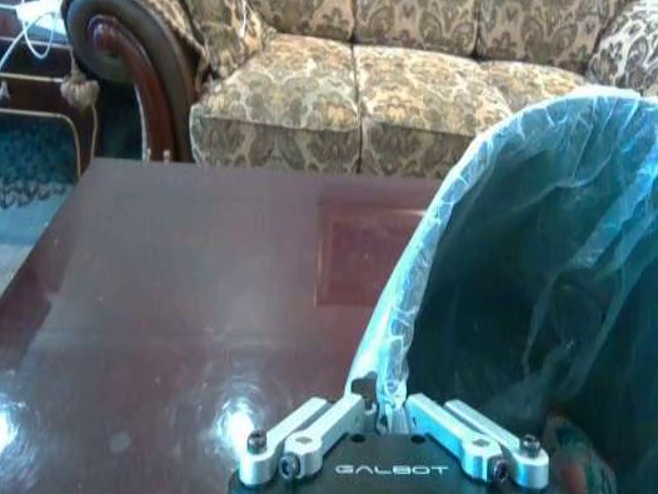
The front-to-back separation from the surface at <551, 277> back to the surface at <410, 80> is 1129 mm.
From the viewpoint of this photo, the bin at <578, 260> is 262 mm away.
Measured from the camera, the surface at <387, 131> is 1243 mm away.
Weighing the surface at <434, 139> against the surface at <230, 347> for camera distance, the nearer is the surface at <230, 347>.
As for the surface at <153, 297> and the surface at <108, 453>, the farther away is the surface at <153, 297>.
